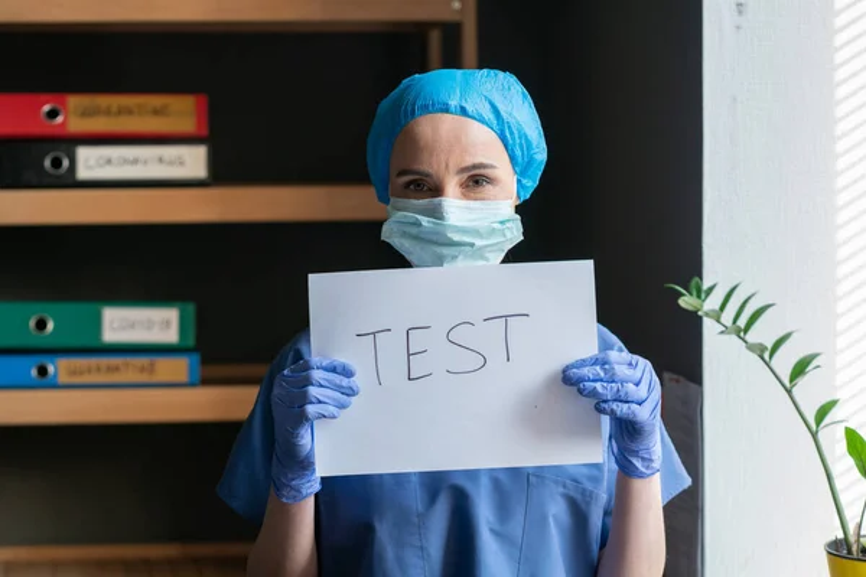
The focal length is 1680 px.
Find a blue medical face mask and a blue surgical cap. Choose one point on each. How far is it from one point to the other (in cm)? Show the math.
Blue medical face mask: pixel (452, 231), depth ≈ 178.2 cm
Blue surgical cap: pixel (468, 103), depth ≈ 181.7 cm
Offset in the image plane ≈ 14.1 cm
Depth offset = 181.7 - 178.2 = 3.5 cm
Straight-line distance = √(offset in the image plane² + depth offset²) = √(14.1² + 3.5²) = 14.5 cm
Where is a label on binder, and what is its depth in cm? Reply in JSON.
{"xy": [121, 371], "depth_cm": 250.0}
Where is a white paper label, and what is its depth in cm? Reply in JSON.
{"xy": [142, 162], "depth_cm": 246.2}
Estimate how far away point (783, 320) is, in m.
2.078
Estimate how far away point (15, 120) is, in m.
2.454
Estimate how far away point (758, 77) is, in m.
2.065
